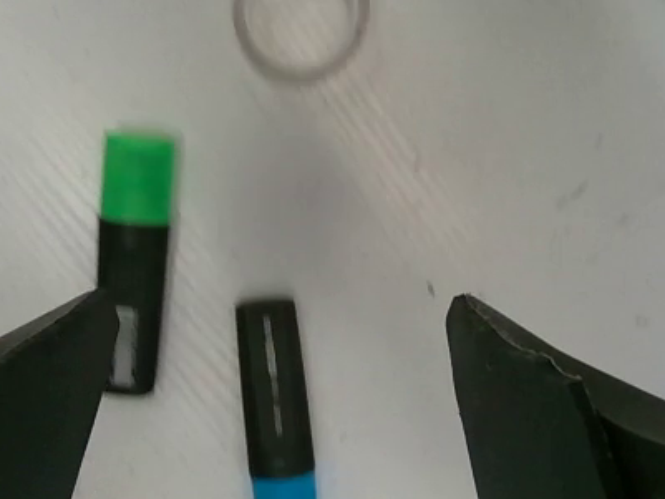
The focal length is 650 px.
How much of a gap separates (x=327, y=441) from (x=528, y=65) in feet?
0.56

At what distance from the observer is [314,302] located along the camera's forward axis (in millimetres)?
262

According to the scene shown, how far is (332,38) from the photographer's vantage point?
0.786ft

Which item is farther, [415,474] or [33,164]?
[415,474]

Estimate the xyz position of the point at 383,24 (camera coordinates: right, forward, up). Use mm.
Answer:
(19, 239, 84)

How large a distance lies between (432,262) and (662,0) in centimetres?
13.1

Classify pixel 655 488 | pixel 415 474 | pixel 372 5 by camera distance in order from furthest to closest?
pixel 415 474 → pixel 372 5 → pixel 655 488

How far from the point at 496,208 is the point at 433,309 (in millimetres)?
48

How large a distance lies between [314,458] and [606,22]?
0.675ft

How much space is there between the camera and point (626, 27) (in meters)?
0.24

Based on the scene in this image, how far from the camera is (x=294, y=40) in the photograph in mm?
239

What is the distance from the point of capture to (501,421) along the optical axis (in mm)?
112

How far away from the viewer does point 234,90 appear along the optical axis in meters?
0.24

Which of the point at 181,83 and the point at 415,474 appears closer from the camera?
the point at 181,83

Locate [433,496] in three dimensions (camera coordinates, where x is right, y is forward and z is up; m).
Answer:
(0.044, 0.286, -0.107)

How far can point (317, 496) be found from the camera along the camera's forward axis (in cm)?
28.2

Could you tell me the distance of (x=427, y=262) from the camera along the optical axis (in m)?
0.26

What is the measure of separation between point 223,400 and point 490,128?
15.3 cm

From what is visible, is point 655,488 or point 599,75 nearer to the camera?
point 655,488

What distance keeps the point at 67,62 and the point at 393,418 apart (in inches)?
7.56

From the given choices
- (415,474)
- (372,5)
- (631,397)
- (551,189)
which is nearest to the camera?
(631,397)

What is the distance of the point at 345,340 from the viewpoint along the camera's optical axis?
267 mm

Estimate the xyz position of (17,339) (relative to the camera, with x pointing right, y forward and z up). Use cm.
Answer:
(-5.4, 10.9, -1.5)
